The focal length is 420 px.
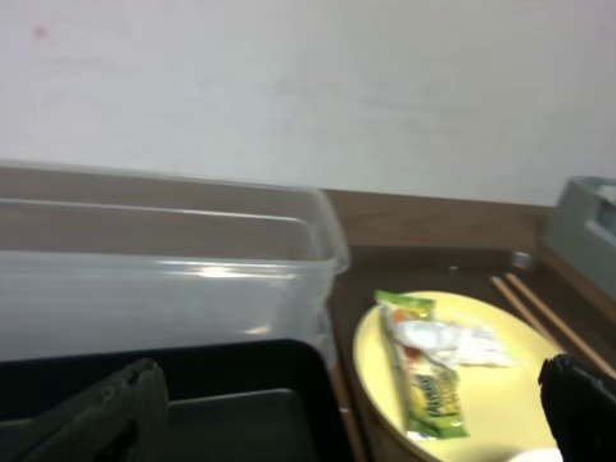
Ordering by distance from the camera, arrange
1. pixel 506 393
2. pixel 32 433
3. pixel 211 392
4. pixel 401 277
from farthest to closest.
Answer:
pixel 401 277 > pixel 506 393 > pixel 211 392 > pixel 32 433

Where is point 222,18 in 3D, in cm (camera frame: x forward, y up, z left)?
(50.3, 25.1, 9.9)

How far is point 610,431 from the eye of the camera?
6.3cm

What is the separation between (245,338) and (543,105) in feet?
1.901

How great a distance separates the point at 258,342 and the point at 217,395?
0.151 feet

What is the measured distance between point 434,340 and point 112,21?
19.13 inches

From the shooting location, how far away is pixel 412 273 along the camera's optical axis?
451 mm

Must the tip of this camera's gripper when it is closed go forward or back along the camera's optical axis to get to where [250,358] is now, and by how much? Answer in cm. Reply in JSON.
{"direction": "forward", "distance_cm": 18.8}

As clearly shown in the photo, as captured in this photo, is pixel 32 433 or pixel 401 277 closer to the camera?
pixel 32 433

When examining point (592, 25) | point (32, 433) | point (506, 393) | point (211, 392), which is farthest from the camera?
point (592, 25)

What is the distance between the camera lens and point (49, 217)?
35.7 cm

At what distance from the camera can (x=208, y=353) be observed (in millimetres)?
274

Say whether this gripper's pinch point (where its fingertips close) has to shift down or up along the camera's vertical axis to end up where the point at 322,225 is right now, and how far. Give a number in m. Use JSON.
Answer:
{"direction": "up", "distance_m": 0.038}

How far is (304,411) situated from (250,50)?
426mm

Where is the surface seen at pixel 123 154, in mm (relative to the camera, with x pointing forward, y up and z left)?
(565, 99, 236)

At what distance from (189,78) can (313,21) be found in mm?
169

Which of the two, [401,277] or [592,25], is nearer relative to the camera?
[401,277]

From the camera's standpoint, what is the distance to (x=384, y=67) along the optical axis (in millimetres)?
552

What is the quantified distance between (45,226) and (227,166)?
26.7 cm

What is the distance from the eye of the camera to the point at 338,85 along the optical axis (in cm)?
55.6

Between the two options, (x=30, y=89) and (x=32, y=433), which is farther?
(x=30, y=89)

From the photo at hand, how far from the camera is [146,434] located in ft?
0.308

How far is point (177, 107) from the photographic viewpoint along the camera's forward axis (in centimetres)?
54.5

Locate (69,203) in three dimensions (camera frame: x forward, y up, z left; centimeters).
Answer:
(35.4, 2.2, 19.0)

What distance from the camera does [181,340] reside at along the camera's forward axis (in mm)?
283

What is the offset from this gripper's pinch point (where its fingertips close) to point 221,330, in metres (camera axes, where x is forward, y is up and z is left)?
(0.189, -0.032, 0.066)

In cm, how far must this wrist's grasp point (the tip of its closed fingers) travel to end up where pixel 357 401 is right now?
21.7
